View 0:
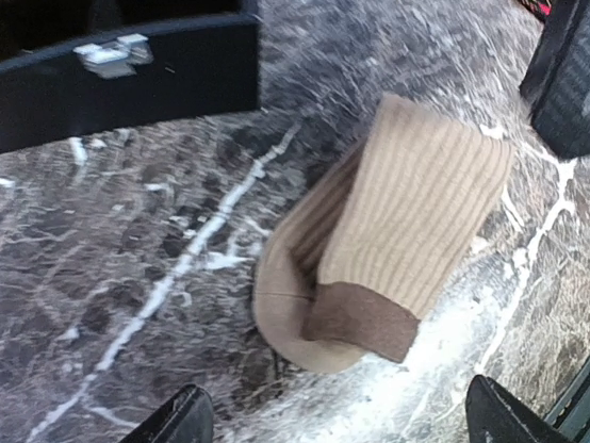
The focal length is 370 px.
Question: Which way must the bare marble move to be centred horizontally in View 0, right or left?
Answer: Right.

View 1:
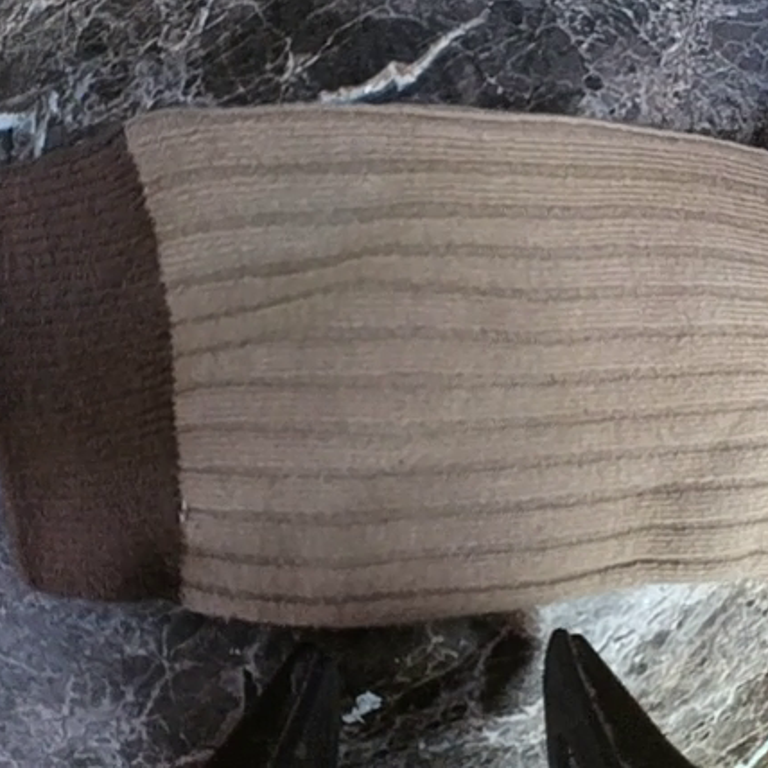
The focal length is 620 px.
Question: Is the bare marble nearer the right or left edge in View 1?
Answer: Right.

